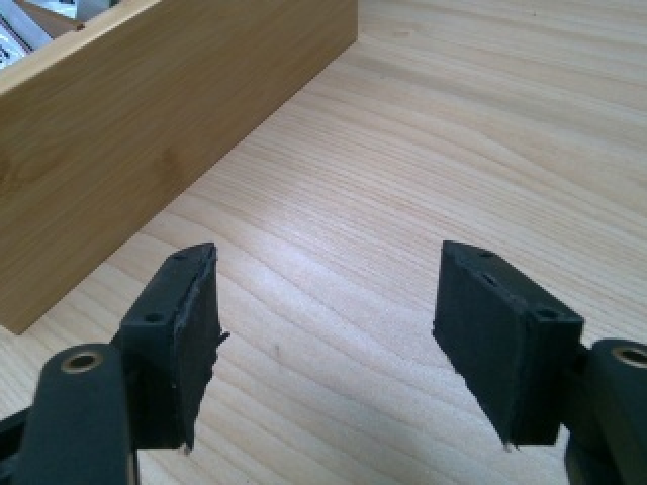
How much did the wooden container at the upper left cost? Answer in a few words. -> Can't tell from the photo
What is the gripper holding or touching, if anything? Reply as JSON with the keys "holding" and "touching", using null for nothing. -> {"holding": null, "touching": null}
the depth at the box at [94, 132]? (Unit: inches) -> 5.6
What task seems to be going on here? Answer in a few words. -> Unclear; perhaps preparing to pick something up
